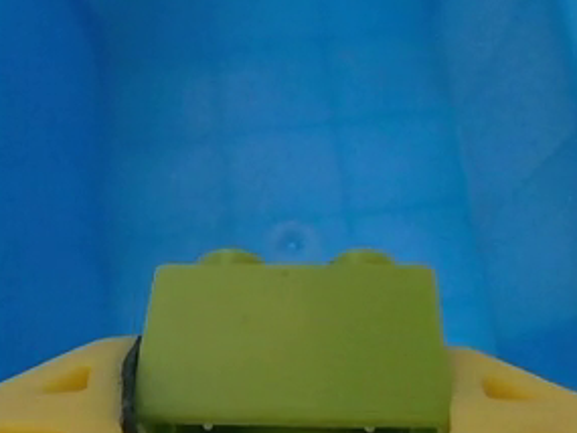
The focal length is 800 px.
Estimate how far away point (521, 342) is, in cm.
23.4
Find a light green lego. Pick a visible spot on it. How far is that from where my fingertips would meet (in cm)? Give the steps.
Where the fingertips would meet: pixel (288, 391), depth ~ 9.4 cm
Light green lego: pixel (296, 381), depth ~ 7.4 cm
Forward = object depth - fingertip depth = 7.4 - 9.4 = -2.0 cm
Right of the fingertips ~ 0.0 cm
Down from the fingertips ~ -0.8 cm
Total distance = sqrt(forward**2 + right**2 + down**2) = sqrt((-2.0)**2 + 0.0**2 + (-0.8)**2) = 2.2 cm
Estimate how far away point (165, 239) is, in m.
0.275
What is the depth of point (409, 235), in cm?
27.3
